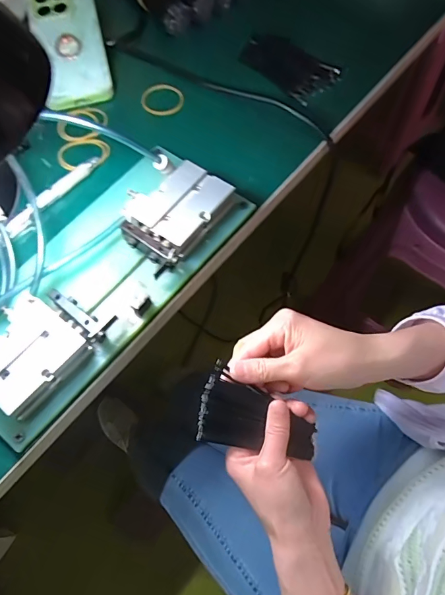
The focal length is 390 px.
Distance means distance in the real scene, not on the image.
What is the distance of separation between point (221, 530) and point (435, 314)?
33.7 centimetres

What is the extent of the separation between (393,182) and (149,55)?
524mm

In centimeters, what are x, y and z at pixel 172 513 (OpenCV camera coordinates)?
(-6.6, 28.6, 46.9)

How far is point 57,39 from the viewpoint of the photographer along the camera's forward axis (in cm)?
45.2

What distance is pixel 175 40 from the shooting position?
485 mm

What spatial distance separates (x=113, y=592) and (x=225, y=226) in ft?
2.932

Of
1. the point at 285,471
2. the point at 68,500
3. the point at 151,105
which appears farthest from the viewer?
the point at 68,500

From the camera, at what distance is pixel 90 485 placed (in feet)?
3.071

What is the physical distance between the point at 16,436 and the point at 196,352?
2.722ft

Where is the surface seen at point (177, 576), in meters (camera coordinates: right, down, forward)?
(-0.108, 0.677, 0.839)

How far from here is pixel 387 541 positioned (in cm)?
32.7

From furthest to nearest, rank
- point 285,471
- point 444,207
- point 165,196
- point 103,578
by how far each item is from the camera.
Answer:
point 103,578, point 444,207, point 165,196, point 285,471

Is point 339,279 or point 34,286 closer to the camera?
point 34,286

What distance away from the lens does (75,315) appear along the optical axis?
0.293 meters

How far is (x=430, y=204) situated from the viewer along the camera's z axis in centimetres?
70.4

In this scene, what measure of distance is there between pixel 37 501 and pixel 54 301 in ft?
2.791

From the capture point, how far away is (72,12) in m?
0.467

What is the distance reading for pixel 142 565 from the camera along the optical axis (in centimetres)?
84.4

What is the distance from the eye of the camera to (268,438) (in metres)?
0.286

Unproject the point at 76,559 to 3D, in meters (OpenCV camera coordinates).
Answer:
(-0.353, 0.637, 0.838)

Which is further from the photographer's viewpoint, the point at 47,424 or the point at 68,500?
the point at 68,500

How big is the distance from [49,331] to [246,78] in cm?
34.6

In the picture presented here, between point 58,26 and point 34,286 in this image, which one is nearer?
point 34,286
